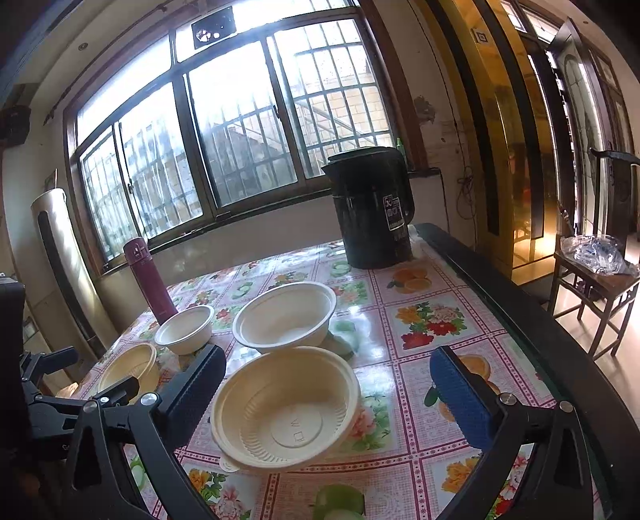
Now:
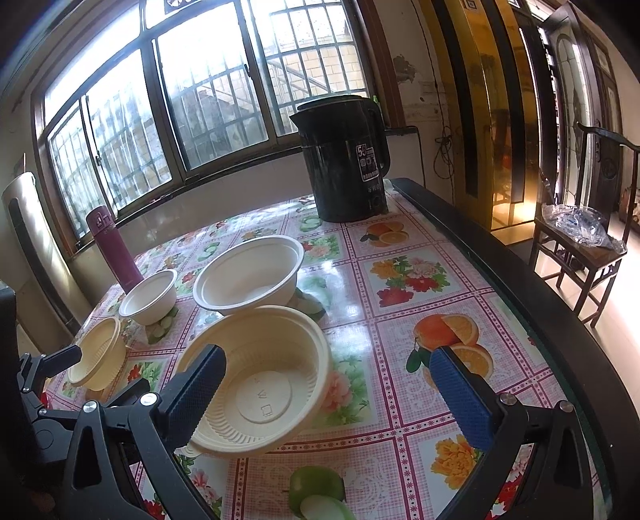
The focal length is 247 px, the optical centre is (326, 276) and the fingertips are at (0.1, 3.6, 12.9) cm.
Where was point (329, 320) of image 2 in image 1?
[358, 360]
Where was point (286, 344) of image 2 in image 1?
[319, 380]
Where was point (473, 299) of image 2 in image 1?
[487, 340]
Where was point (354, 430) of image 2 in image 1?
[376, 455]
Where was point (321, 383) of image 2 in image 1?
[350, 414]
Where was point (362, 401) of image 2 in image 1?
[384, 430]
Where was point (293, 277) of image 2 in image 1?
[326, 321]
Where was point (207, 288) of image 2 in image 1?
[245, 326]
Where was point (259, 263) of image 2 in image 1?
[295, 306]
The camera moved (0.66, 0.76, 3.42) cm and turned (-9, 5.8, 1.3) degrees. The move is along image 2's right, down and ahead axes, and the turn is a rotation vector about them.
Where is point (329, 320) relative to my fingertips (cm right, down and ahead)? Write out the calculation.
Same point in image 1: (358, 360)
Lens distortion: small
Without the rotation = (358, 360) rotated by (9, -5.8, -1.3) degrees = (333, 318)
Shift in x = 333 - 329 = 4 px, too small to triangulate
Depth by eye: about 26.9 cm
Right of the camera = (x - centre x) * depth / focal length = (329 - 326) * 26.9 / 247 = 0.3 cm
Down from the camera = (y - centre y) * depth / focal length = (320 - 276) * 26.9 / 247 = 4.8 cm
Offset = (right, down, depth) - fingertips = (0.3, 4.8, 26.9) - (0.1, 3.6, 12.9) = (0.2, 1.2, 14.0) cm
Is that point where the fingertips would close? no
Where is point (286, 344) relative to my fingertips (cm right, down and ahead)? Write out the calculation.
Same point in image 1: (319, 380)
Lens distortion: small
Without the rotation = (319, 380) rotated by (9, -5.8, -1.3) degrees = (297, 338)
Shift in x = 297 - 286 = 11 px
Pixels from centre = 297 - 326 = -29 px
Depth = (focal length * move right - pixels from centre * move ahead) / shift = (247 * 0.66 - (-29) * 3.42) / 11 = (163.02 - (-99.18)) / 11 = 262.2 / 11 = 23.8 cm
Right of the camera: about -4.0 cm
Down from the camera: about 6.8 cm
Offset = (right, down, depth) - fingertips = (-4.0, 6.8, 23.8) - (0.1, 3.6, 12.9) = (-4.1, 3.2, 10.9) cm
Is that point where the fingertips would close? no
